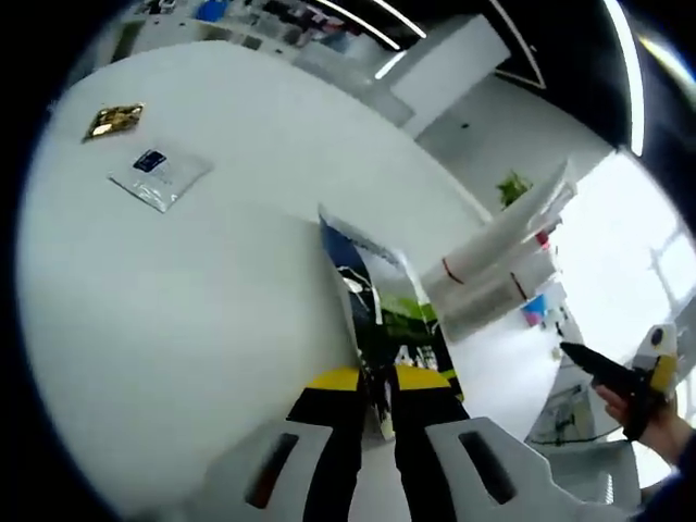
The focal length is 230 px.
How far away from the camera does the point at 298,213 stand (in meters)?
0.164

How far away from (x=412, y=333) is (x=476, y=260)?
0.087 metres

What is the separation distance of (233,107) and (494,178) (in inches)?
104.93

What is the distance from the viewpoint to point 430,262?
0.869 feet

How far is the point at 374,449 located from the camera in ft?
0.314

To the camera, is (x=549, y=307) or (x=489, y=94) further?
(x=489, y=94)

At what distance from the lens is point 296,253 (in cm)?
14.1

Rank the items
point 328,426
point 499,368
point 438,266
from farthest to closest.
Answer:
point 499,368 → point 438,266 → point 328,426

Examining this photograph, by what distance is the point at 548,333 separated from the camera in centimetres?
70.4

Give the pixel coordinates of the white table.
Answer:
[163,305]

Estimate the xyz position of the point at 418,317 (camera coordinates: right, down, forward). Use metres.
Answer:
(0.037, 0.039, 0.177)

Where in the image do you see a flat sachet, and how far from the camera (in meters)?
[375, 315], 0.145 meters

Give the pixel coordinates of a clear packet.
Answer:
(159, 176)

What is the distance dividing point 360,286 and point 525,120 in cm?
314.0

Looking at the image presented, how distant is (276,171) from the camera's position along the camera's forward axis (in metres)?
0.176

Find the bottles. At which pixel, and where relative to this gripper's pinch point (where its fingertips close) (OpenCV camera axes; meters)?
[506, 261], offset (0.123, -0.056, 0.057)

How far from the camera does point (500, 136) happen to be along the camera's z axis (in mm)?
2136

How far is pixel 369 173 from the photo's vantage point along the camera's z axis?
30.8cm

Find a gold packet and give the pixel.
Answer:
[113,120]

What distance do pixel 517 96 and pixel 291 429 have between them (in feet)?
11.767

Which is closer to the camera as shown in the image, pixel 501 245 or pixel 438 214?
pixel 501 245

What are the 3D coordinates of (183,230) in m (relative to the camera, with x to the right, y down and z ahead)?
(-0.103, -0.021, 0.094)
